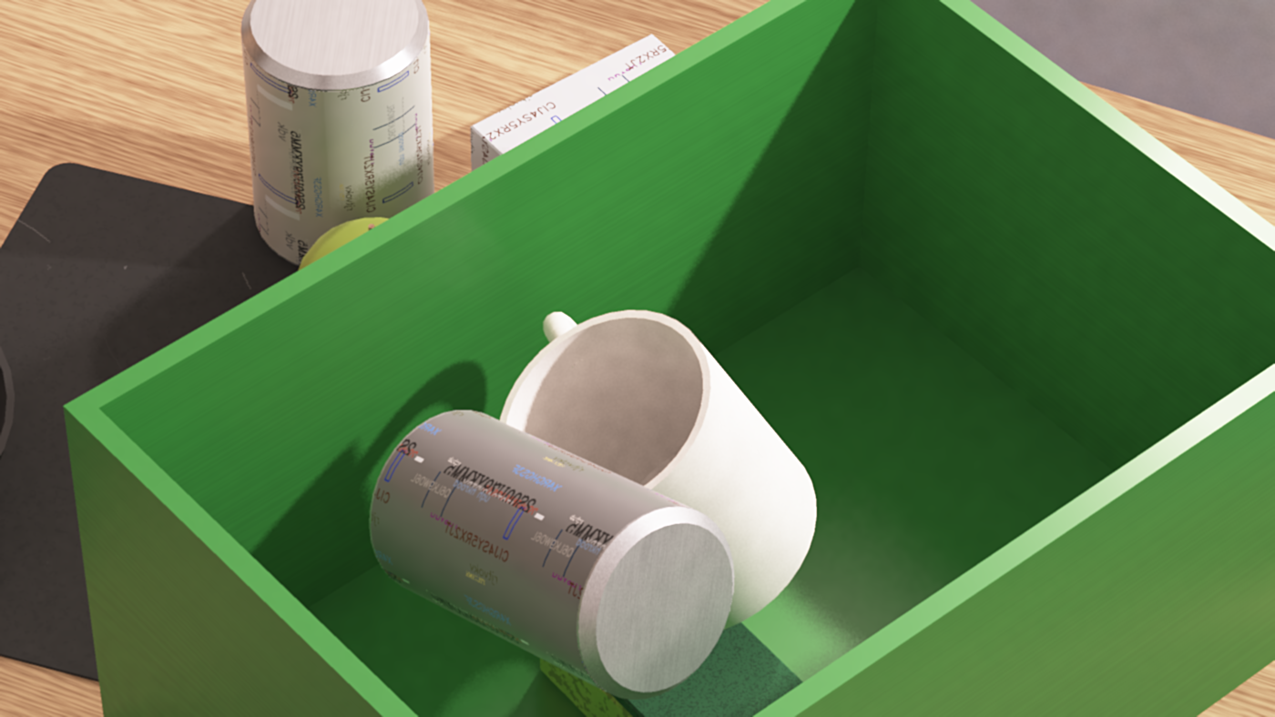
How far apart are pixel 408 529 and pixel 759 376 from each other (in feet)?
0.955

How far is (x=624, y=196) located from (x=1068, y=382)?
197 mm

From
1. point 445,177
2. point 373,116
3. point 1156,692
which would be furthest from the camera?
point 445,177

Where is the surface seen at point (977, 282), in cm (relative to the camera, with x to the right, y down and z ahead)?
(13.4, -3.0, 164.7)

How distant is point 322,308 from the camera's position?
1.479 m

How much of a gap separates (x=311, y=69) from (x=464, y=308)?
0.475ft

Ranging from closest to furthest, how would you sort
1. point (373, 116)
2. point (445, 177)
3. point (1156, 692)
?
1. point (1156, 692)
2. point (373, 116)
3. point (445, 177)

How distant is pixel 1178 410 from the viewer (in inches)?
62.20

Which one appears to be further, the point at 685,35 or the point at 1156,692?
the point at 685,35

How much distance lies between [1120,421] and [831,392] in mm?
120

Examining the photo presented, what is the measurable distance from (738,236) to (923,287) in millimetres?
90

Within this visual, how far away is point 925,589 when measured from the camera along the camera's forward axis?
159.3cm

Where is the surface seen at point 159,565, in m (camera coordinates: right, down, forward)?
(-0.163, 0.071, 1.427)

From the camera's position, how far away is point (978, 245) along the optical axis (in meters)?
1.633

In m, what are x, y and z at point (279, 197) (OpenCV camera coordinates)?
(-0.144, -0.064, 1.681)

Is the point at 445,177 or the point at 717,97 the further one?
the point at 445,177

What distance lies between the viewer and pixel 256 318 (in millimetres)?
1456

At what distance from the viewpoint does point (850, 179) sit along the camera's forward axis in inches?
65.65

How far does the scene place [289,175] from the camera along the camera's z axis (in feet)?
5.469

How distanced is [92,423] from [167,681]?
0.110m

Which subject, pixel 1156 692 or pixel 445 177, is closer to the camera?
pixel 1156 692

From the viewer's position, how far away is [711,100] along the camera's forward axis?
1.568 metres

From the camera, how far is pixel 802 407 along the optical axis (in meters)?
1.657
